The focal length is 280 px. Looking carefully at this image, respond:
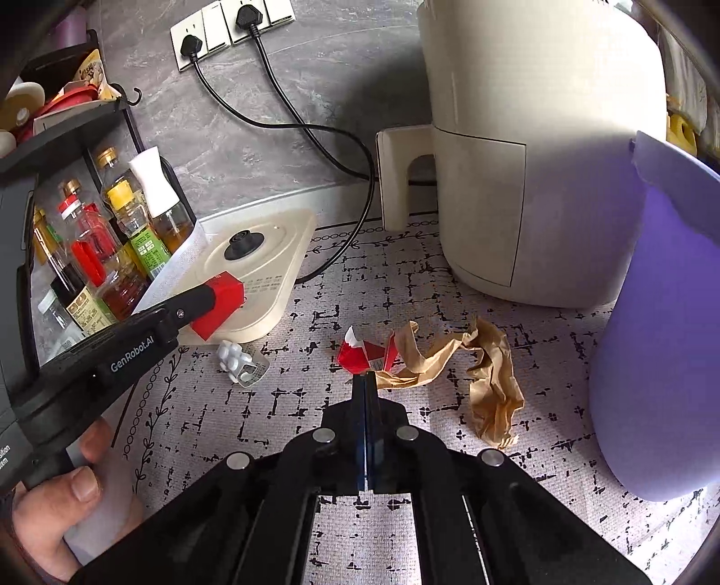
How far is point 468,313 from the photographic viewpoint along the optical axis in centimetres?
21.8

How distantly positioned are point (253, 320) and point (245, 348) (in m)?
0.032

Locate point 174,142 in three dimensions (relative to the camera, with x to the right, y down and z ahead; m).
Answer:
(-0.286, -0.258, 0.299)

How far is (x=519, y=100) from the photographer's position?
0.331ft

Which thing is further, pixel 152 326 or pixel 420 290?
pixel 420 290

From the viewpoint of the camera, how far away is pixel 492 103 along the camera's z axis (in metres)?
0.113

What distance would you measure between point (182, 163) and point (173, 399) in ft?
1.156

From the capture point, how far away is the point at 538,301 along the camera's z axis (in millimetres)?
191

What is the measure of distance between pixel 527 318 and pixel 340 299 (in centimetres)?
16.8

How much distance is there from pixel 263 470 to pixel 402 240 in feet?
0.941

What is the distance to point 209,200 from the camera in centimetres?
37.8

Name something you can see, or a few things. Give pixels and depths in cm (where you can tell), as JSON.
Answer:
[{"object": "blister pack", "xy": [241, 360], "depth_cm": 19.9}, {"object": "crumpled brown paper strip", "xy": [491, 387]}, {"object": "purple bin", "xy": [657, 338]}, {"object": "red-and-white wrapper scrap", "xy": [360, 356], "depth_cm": 19.2}, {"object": "patterned mat", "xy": [371, 534], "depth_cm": 11.7}]

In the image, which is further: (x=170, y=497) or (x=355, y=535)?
(x=170, y=497)

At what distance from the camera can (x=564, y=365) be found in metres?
0.162

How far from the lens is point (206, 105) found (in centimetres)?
26.6

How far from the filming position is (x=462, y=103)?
12.8 centimetres

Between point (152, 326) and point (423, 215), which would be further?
point (423, 215)

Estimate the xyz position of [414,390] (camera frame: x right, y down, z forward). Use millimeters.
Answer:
(38, 56, 181)
